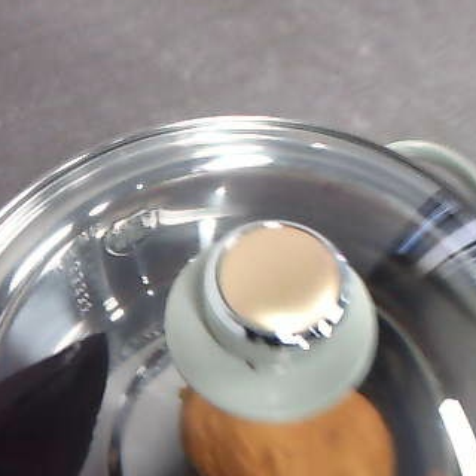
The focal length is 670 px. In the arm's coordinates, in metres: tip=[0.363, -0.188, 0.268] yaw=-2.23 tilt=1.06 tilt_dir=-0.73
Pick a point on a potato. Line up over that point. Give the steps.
Potato: pixel (290, 460)
Where the gripper would land: below the picture
Gap right in the picture ≈ -0.001 m
Gap up in the picture ≈ 0.032 m
Picture right, in the arm's axes = (cos(yaw), sin(yaw)) = (cos(-2.23), sin(-2.23)) = (-0.612, -0.790)
Picture up, in the arm's axes = (-sin(yaw), cos(yaw)) = (0.790, -0.612)
Move = gap right × picture right + gap up × picture up = -0.001 × (-0.612, -0.790) + 0.032 × (0.790, -0.612) = (0.026, -0.019) m
Target = tip + move = (0.363, -0.188) + (0.026, -0.019) = (0.389, -0.207) m
Distance to move = √(0.026² + (-0.019)²) = 0.032 m
Already lined up (within 0.02 m)? 0.032 ≥ 0.02, so no
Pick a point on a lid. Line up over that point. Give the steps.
Lid: pixel (75, 259)
Where the gripper would land: below the picture
Gap right in the picture ≈ -0.096 m
Gap up in the picture ≈ 0.104 m
Picture right, in the arm's axes = (cos(yaw), sin(yaw)) = (cos(-2.23), sin(-2.23)) = (-0.612, -0.790)
Picture up, in the arm's axes = (-sin(yaw), cos(yaw)) = (0.790, -0.612)
Move = gap right × picture right + gap up × picture up = -0.096 × (-0.612, -0.790) + 0.104 × (0.790, -0.612) = (0.141, 0.012) m
Target = tip + move = (0.363, -0.188) + (0.141, 0.012) = (0.504, -0.176) m
Distance to move = √(0.141² + 0.012²) = 0.142 m
Already lined up (within 0.02 m)? 0.142 ≥ 0.02, so no
